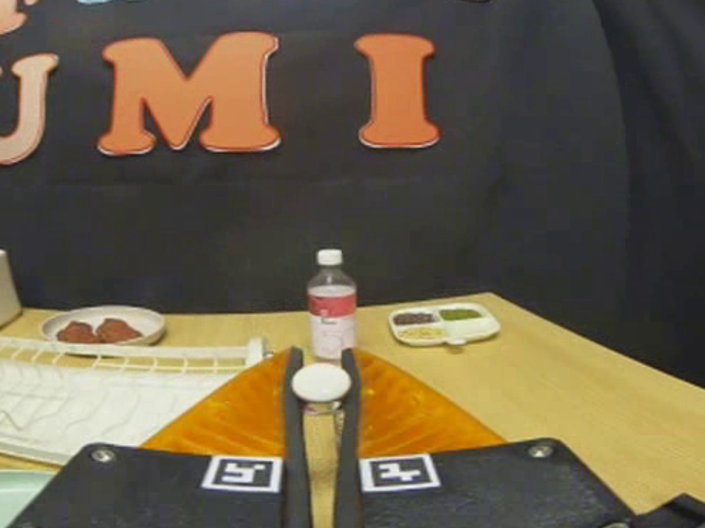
Between the small white divided dish at (x=443, y=322) and the light wooden table at (x=638, y=430), the distance is 399 mm.
Between pixel (x=54, y=76) and pixel (x=519, y=19), the distance is 979 mm.
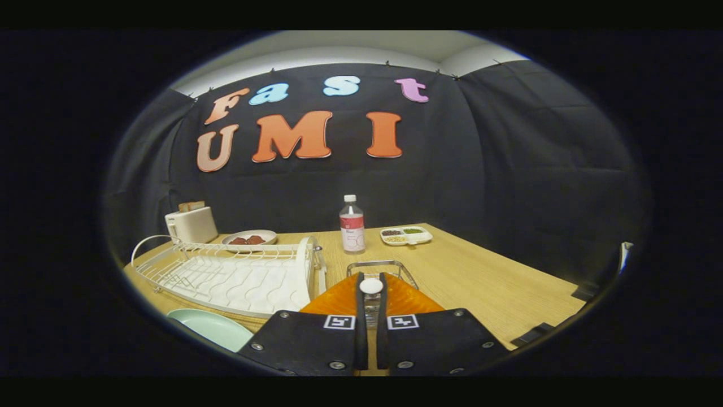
Between pixel (x=456, y=320) and pixel (x=264, y=189), the distance is 789 mm.
Between pixel (x=345, y=151) and pixel (x=368, y=131), the distance is 135 mm.
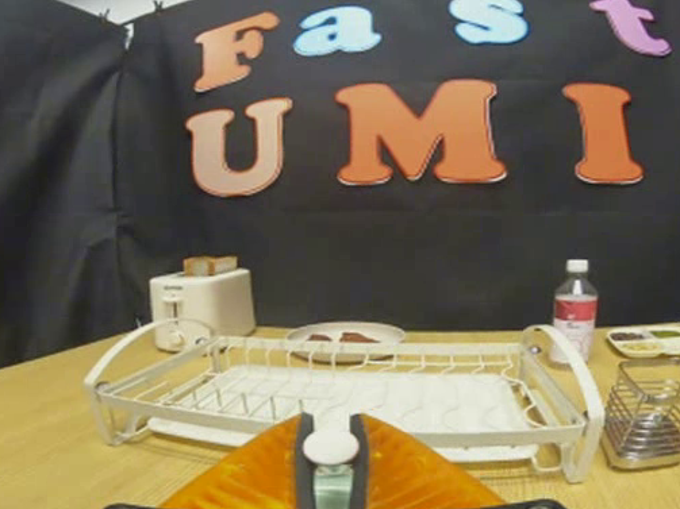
Between pixel (x=471, y=216) and the white dish rack at (x=345, y=397), the distance is 515 mm.
Between pixel (x=356, y=173) and pixel (x=49, y=176), the distance is 742 mm.
